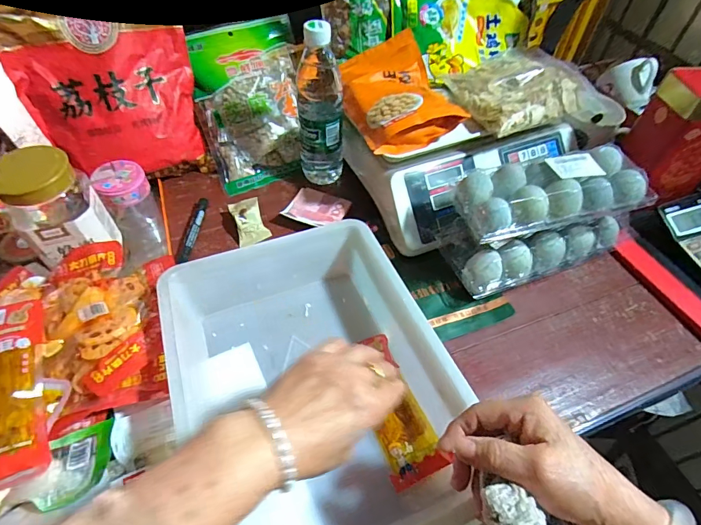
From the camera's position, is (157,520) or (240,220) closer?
(157,520)

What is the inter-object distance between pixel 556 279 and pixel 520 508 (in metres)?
0.376

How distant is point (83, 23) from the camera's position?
1.771ft

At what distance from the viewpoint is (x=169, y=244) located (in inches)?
22.89

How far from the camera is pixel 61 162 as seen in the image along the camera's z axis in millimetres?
443

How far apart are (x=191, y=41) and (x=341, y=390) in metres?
0.623

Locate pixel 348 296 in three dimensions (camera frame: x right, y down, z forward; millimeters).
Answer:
(-3, 44, 528)

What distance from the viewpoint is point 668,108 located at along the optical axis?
547mm

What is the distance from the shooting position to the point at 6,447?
12.44 inches

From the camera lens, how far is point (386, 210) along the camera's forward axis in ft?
1.893

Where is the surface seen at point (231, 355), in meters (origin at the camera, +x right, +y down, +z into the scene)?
(-0.135, 0.107, 0.466)

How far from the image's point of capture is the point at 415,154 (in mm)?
556

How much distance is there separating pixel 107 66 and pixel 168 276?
0.330 metres

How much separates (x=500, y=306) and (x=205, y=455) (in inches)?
15.37

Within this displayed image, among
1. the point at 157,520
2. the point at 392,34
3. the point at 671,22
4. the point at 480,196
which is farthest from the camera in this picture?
the point at 671,22

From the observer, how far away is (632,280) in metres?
0.562

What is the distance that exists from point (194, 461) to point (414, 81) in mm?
583

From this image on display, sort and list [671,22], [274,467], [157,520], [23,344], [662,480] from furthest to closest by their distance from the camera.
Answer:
[662,480] > [671,22] > [23,344] > [274,467] > [157,520]

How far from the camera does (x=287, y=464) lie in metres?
0.252

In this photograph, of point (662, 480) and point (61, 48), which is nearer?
point (61, 48)

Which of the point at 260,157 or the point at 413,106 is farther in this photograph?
the point at 260,157

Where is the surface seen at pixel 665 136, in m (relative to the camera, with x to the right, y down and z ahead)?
(0.431, -0.172, 0.559)

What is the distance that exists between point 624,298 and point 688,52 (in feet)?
2.217
